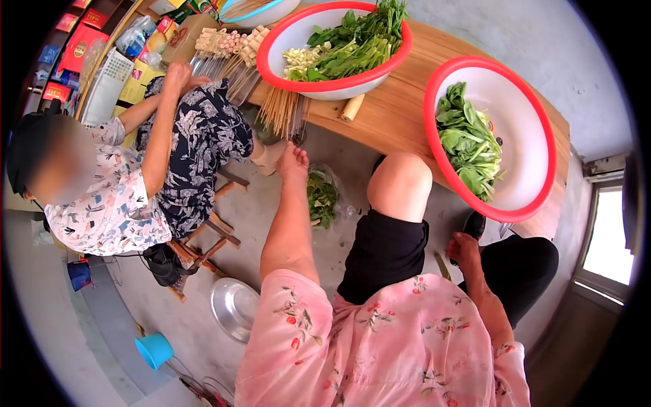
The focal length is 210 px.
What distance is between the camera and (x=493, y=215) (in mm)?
316

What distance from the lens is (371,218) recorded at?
0.350 m

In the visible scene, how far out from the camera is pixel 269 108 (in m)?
0.546

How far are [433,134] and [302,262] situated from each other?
1.058ft

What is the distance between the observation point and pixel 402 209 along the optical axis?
0.310 m

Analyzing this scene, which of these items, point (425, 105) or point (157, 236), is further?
point (157, 236)

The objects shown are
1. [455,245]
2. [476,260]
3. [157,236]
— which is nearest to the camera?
[476,260]

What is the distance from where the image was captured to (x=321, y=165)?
775 mm

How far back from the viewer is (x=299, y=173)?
1.422 feet

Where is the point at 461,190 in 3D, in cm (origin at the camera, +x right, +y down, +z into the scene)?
(25.2, -2.2, 31.4)

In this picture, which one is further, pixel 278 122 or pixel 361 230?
pixel 278 122

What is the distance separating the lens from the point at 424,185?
312 millimetres

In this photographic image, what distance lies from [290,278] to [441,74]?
0.470m

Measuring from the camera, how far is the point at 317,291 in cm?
28.2

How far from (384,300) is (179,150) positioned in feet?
1.843

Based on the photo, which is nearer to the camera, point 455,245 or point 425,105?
point 425,105

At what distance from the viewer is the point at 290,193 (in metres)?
0.401

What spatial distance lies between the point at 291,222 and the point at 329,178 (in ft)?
1.365

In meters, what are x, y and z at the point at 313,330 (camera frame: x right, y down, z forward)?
(-0.009, 0.153, 0.216)

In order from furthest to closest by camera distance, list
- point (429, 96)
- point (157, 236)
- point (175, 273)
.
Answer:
point (175, 273), point (157, 236), point (429, 96)

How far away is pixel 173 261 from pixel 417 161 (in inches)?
33.28

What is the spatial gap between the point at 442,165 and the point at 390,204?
129mm

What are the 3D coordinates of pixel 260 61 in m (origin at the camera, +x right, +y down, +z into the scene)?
(-0.146, -0.340, 0.404)
